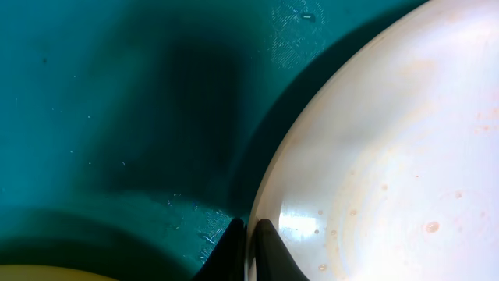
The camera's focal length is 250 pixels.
(1) Is the white plate seen at (390, 156) on the gripper's line, within 1.2 in? Reply YES or NO.
Solution: NO
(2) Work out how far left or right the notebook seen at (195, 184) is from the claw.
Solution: not found
